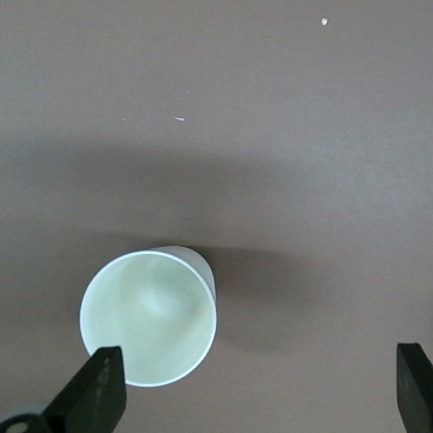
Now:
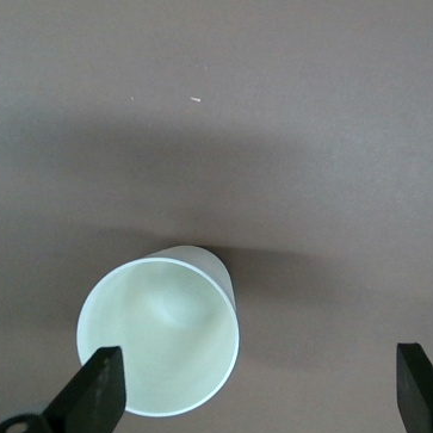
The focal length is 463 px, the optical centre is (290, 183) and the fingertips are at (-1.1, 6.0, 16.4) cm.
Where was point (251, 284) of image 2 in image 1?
[231, 278]
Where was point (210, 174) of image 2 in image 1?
[194, 184]
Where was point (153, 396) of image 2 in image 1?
[143, 371]
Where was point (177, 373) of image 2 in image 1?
[164, 354]
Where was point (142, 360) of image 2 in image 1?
[135, 344]
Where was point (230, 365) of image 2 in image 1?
[209, 344]
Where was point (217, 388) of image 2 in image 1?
[198, 362]
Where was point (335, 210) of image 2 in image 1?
[303, 212]
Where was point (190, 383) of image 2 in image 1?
[175, 361]
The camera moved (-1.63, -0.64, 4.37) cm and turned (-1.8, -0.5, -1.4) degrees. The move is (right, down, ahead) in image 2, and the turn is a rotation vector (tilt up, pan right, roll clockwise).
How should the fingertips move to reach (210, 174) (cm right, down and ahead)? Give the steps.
In image 1: (194, 184)
Lens distortion: small
Corrected for the turn = (194, 184) rotated by (1.8, 0.5, 1.4) degrees = (198, 167)
Shift in x = 198 - 210 = -12 px
Pixels from centre = 198 - 290 = -92 px
Depth = (focal length × move right - pixels from centre × move ahead) / shift = (463 × (-1.63) - (-92) × 4.37) / (-12) = (-754.69 - (-402.04)) / (-12) = -352.65 / (-12) = 29.4 cm
Right of the camera = (x - centre x) × depth / focal length = (210 - 290) × 29.4 / 463 = -5.1 cm
Down from the camera = (y - centre y) × depth / focal length = (174 - 183) × 29.4 / 463 = -0.6 cm
From the fingertips = (right, down, depth) - fingertips = (-5.1, -0.6, 29.4) - (-1.1, 6.0, 16.4) = (-4.0, -6.6, 13.0) cm
Between the fingers? no
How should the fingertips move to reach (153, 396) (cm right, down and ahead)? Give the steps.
In image 1: (143, 371)
Lens distortion: small
Corrected for the turn = (143, 371) rotated by (1.8, 0.5, 1.4) degrees = (145, 350)
Shift in y = 350 - 396 = -46 px
Pixels from centre = 350 - 183 = 167 px
Depth = (focal length × move down - pixels from centre × move ahead) / shift = (463 × (-0.64) - 167 × 4.37) / (-46) = (-296.32 - 729.79) / (-46) = -1026.11 / (-46) = 22.3 cm
Right of the camera = (x - centre x) × depth / focal length = (153 - 290) × 22.3 / 463 = -6.6 cm
Down from the camera = (y - centre y) × depth / focal length = (396 - 183) × 22.3 / 463 = 10.3 cm
From the fingertips = (right, down, depth) - fingertips = (-6.6, 10.3, 22.3) - (-1.1, 6.0, 16.4) = (-5.5, 4.3, 5.9) cm
Between the fingers? no
